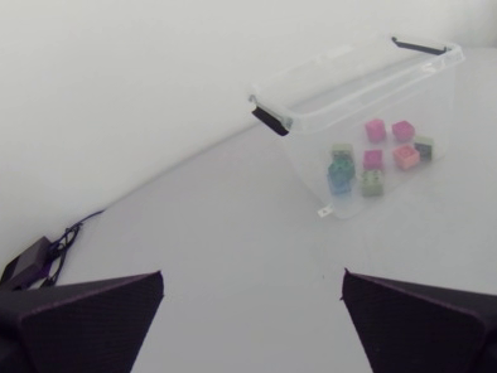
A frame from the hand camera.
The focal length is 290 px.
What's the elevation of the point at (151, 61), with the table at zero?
Around 26.2 centimetres.
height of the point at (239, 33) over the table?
Around 22.9 centimetres.
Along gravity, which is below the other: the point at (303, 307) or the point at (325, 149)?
The point at (303, 307).
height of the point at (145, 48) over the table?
Around 29.6 centimetres.
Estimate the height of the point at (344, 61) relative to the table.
Around 15.2 centimetres.
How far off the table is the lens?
Around 29.6 centimetres.
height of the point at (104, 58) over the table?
Around 32.9 centimetres.
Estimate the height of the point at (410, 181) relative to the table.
Around 0.0 centimetres.
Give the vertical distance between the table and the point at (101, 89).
Around 27.0 centimetres.
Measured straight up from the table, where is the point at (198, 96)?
Around 13.3 centimetres.
